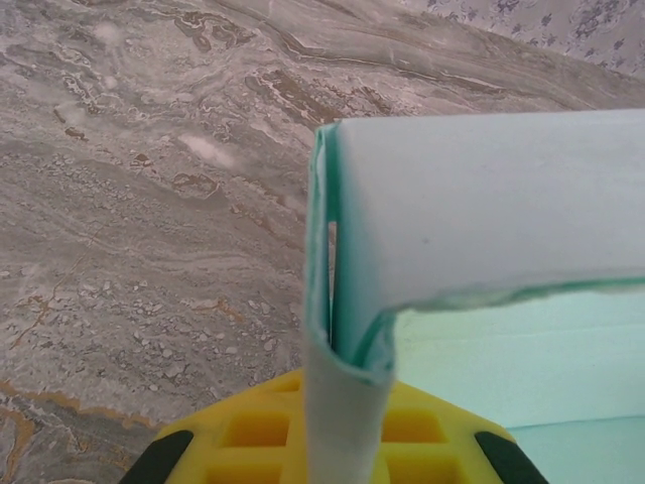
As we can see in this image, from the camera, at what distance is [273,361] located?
0.541 ft

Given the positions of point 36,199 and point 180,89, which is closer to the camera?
point 36,199

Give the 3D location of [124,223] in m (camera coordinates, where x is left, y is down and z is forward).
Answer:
(0.092, -0.009, 0.179)

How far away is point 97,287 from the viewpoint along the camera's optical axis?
6.28 inches

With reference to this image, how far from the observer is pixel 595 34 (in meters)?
0.483

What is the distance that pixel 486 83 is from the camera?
361 millimetres

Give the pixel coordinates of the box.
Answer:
(484,202)

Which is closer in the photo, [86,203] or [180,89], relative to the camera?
[86,203]

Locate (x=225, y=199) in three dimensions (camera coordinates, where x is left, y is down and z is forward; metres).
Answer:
(0.052, -0.022, 0.202)

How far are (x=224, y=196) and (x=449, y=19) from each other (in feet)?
1.165

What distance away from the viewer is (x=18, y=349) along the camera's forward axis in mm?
140

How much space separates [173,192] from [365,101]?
0.520ft

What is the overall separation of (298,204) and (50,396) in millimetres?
135

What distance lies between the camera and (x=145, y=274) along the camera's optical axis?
168mm

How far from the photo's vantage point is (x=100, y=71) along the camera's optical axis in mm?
225

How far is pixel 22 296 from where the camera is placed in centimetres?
14.9

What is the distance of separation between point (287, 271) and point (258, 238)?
0.023 metres

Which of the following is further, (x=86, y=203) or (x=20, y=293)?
(x=86, y=203)
